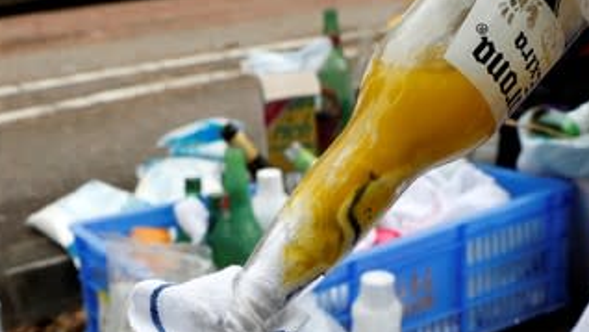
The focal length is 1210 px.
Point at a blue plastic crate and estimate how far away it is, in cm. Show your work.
Location: (425, 266)
Endpoints: (80, 277), (565, 262)
Size in pixels = sqrt((565 - 80)^2 + (277 - 262)^2) = 485 px
Actual size: about 57.1 cm
Depth = focal length * actual size / size in pixels = 1210 * 57.1 / 485 = 142.5 cm
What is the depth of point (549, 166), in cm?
148.2
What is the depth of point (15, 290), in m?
1.57
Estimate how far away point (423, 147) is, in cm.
62.1
